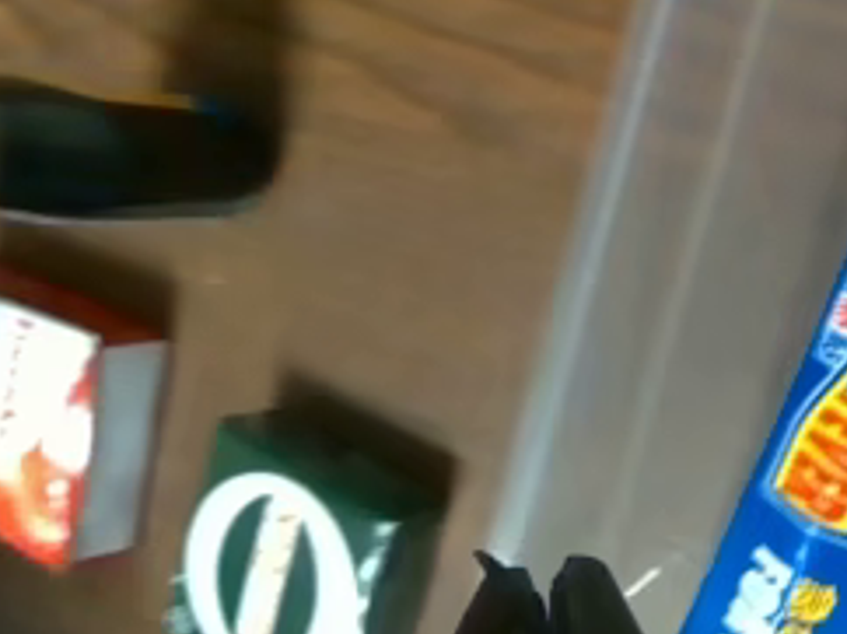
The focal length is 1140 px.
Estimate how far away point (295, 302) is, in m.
0.315
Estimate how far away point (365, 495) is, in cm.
28.6
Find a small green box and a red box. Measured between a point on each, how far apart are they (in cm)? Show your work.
Small green box: at (309, 555), depth: about 28.3 cm
Red box: at (29, 366), depth: about 32.0 cm
Gap in the image plane: about 9.7 cm
Depth gap = 32.0 - 28.3 = 3.7 cm
Straight-line distance = sqrt(gap in the image plane^2 + depth gap^2) = sqrt(9.7^2 + 3.7^2) = 10.4 cm
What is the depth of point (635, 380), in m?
0.267
